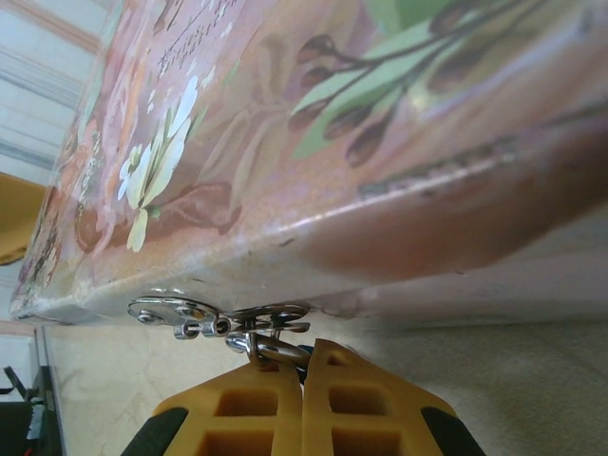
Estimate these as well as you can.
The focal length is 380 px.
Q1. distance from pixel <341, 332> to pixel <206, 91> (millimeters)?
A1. 97mm

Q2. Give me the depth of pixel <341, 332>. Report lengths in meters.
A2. 0.135m

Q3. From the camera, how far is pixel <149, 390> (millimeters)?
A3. 247mm

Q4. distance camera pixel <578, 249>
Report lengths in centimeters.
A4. 3.9cm

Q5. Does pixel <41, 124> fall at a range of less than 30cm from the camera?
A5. no

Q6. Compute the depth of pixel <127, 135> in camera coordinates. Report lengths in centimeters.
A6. 9.4cm

